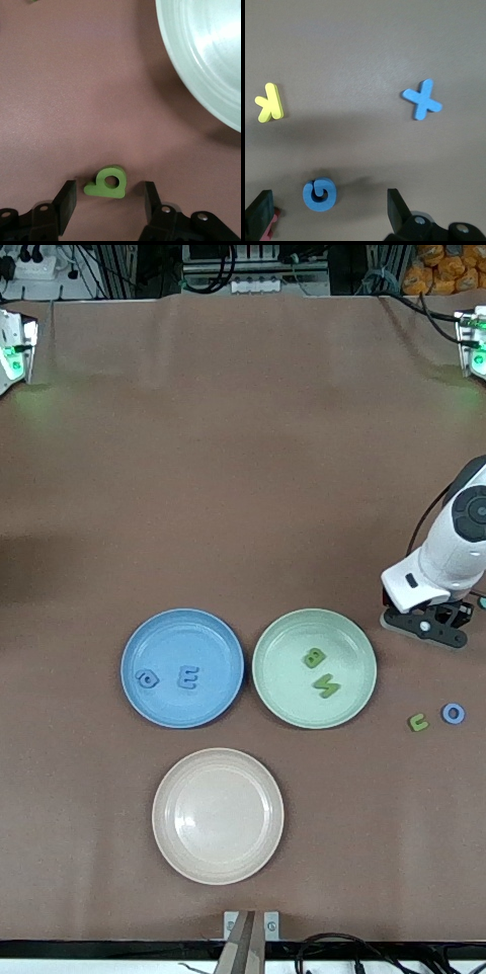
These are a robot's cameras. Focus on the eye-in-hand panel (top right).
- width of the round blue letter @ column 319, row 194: 31 mm
